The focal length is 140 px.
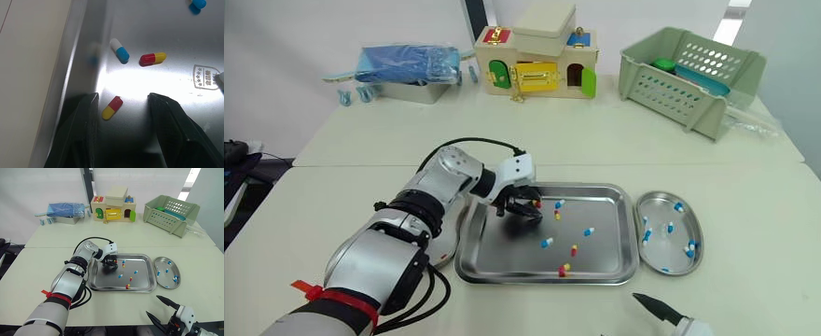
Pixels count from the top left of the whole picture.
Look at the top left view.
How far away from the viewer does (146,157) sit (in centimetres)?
9.1

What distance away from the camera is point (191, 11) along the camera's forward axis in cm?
12.4

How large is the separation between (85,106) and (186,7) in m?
0.126

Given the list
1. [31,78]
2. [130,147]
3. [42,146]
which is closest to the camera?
[42,146]

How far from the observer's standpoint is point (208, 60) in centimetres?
11.0

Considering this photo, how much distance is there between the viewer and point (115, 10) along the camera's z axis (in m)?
0.122

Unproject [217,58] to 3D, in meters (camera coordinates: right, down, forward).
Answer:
(0.085, -0.021, 0.110)

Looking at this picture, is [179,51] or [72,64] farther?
[179,51]

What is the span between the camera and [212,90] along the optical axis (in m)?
0.104

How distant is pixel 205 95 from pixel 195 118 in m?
0.020

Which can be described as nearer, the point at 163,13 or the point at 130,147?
the point at 130,147

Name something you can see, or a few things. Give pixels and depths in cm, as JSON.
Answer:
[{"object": "blue-white capsule", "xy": [119, 49], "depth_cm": 10.7}]

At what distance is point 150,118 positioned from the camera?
0.098m

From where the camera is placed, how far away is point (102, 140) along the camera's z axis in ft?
0.314

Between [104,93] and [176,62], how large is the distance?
6.3 cm

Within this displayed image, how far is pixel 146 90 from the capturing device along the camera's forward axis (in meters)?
0.104

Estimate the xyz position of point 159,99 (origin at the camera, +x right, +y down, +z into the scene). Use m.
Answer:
(0.030, 0.010, 0.089)
